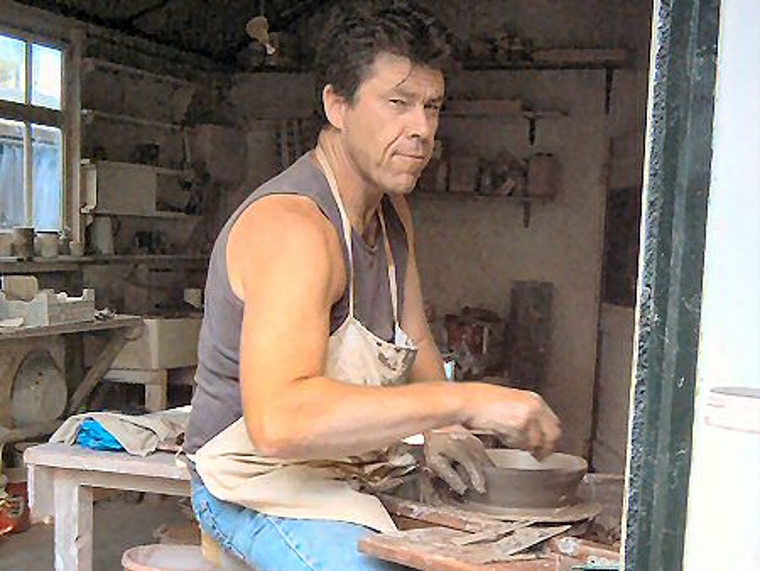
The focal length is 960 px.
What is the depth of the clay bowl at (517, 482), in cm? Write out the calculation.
Edge pixels: (465, 494), (575, 502)
Real size ≈ 18.3 cm
Apparent size = √((575 - 465)² + (502 - 494)²) = 110 px
Distance = focal length × real size / apparent size = 960 × 18.3 / 110 = 159.7 cm
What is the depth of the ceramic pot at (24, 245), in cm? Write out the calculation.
Edge pixels: (24, 226), (23, 259)
Real size ≈ 17.4 cm
Apparent size = √((24 - 23)² + (259 - 226)²) = 33 px
Distance = focal length × real size / apparent size = 960 × 17.4 / 33 = 506.2 cm
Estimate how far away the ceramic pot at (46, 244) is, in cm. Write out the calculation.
Edge pixels: (46, 231), (46, 257)
Real size ≈ 14.5 cm
Apparent size = 257 - 231 = 26 px
Distance = focal length × real size / apparent size = 960 × 14.5 / 26 = 535.4 cm
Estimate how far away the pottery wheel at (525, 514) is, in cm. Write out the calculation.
Edge pixels: (456, 509), (601, 510)
Real size ≈ 23.8 cm
Apparent size = √((601 - 456)² + (510 - 509)²) = 145 px
Distance = focal length × real size / apparent size = 960 × 23.8 / 145 = 157.6 cm
